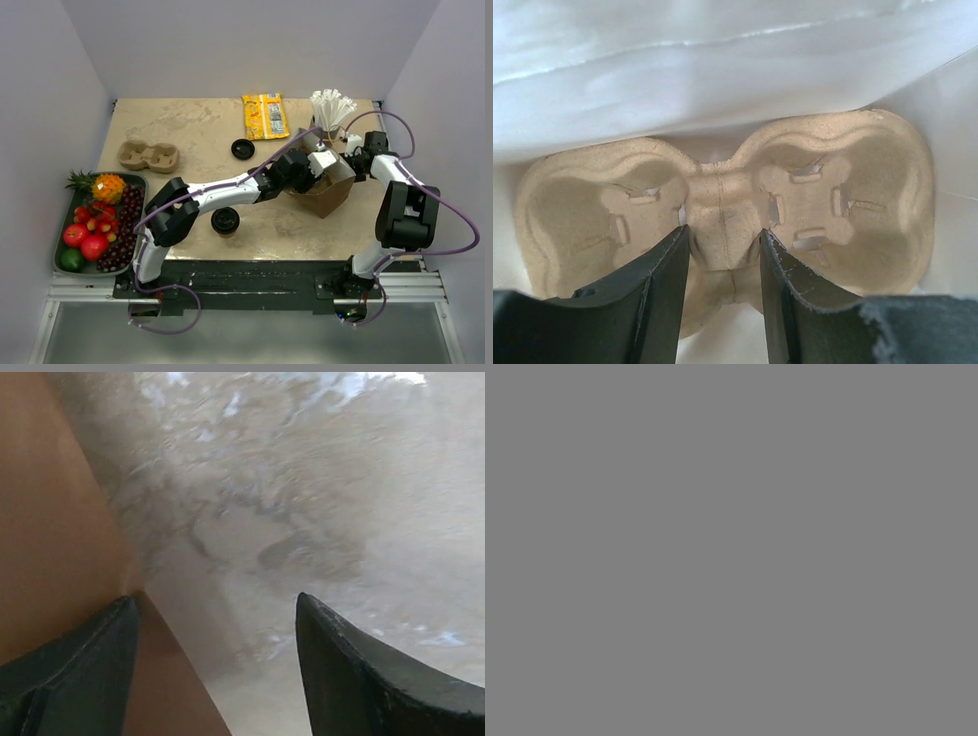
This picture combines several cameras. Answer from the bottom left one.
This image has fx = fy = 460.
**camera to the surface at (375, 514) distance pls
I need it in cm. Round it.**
17 cm

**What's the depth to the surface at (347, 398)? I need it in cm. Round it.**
16 cm

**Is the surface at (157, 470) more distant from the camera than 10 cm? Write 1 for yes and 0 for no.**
1

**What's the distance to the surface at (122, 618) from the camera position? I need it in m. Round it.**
0.13 m

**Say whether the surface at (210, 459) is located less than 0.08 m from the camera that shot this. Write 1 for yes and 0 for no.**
0

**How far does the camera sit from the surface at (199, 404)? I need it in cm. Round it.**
17 cm

